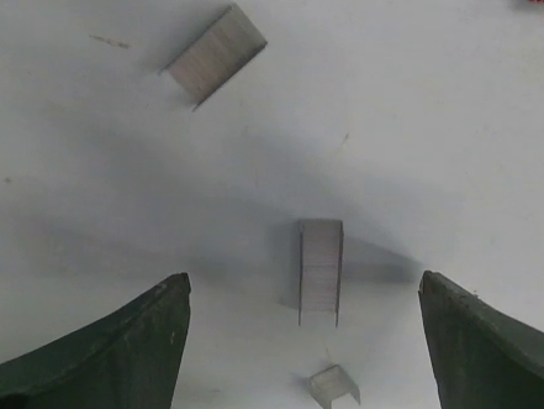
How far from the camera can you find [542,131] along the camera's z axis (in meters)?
0.123

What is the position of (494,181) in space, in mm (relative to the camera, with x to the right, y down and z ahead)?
(63, -7, 131)

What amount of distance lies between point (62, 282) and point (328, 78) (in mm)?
107

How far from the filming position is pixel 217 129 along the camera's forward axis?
0.130 m

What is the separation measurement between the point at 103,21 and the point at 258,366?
121mm

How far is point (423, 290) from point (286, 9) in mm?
88

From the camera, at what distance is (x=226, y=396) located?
0.182 m

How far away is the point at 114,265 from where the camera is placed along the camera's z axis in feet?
0.508

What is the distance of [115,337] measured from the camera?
0.095 m

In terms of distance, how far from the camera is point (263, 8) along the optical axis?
11.4cm

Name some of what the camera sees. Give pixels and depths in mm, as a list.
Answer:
- tiny fragment (334,387): 176 mm
- staples (321,271): 151 mm

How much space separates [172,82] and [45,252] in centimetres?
7.1

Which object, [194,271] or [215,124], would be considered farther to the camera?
[194,271]

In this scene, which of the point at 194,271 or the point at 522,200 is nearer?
the point at 522,200

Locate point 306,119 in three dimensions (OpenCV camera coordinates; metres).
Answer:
(0.009, -0.022, 0.126)

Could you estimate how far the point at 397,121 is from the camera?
0.410 ft

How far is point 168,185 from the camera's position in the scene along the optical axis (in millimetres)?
139

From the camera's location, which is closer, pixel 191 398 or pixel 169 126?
pixel 169 126
